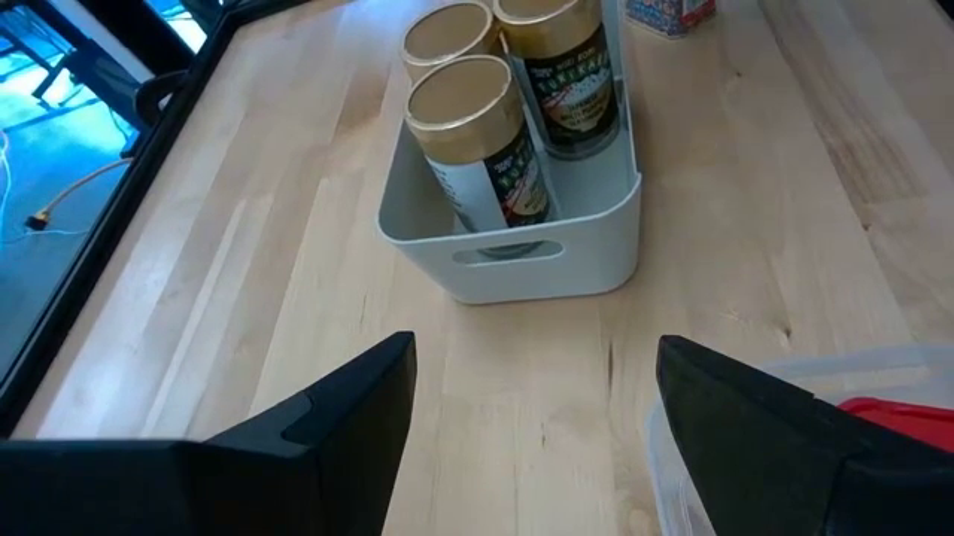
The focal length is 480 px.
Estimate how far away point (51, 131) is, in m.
3.170
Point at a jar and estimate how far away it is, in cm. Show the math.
Position in the image: (455, 30)
Endpoints: (401, 51), (496, 25)
Span in the image = sqrt((496 - 401)**2 + (51 - 25)**2) = 98 px
Real span ~ 5.8 cm
Depth = focal length * real span / span in the image = 480 * 5.8 / 98 = 28.4 cm
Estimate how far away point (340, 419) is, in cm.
6.7
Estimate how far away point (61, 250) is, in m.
2.345
